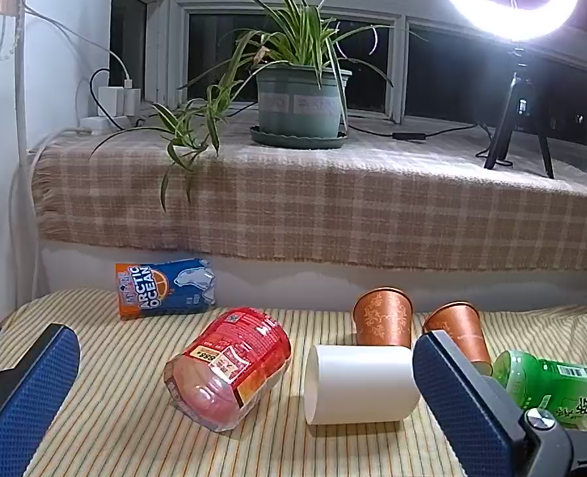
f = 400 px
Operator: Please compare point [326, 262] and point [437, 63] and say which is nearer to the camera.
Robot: Point [326, 262].
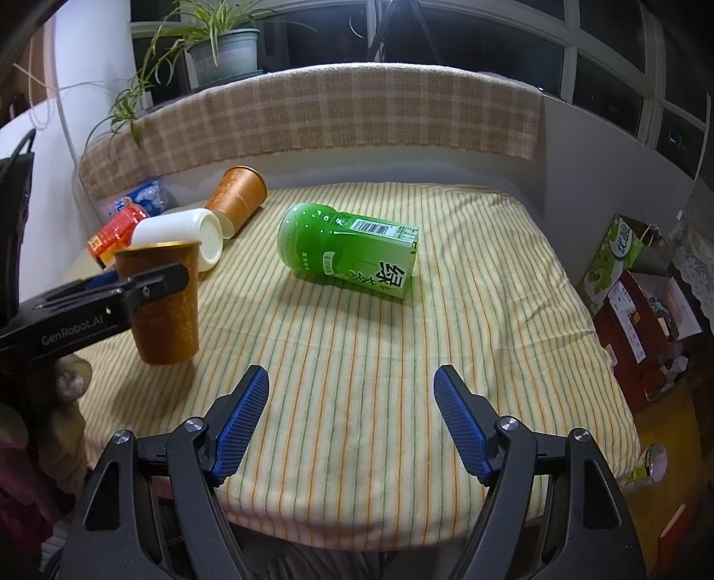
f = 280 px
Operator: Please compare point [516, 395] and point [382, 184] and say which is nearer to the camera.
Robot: Point [516, 395].
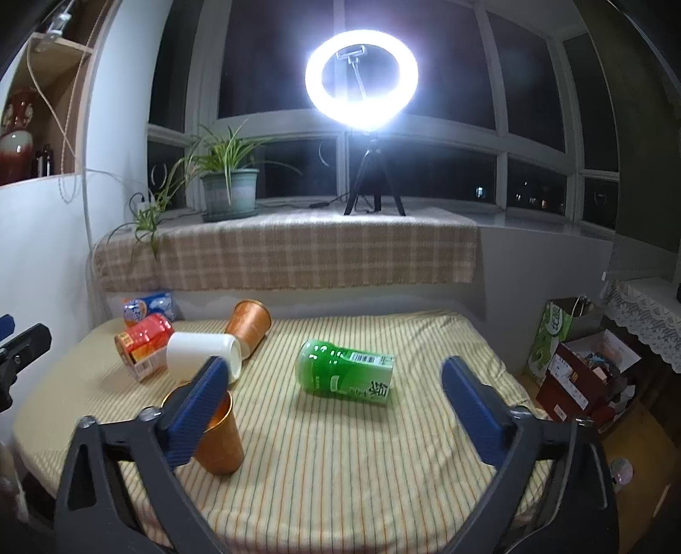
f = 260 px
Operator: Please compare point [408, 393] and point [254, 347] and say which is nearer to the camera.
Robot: Point [408, 393].
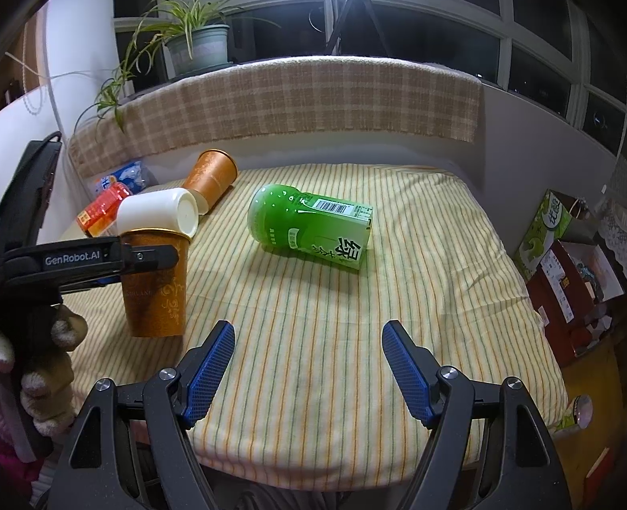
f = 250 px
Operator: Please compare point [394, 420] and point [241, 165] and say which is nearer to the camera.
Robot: Point [394, 420].
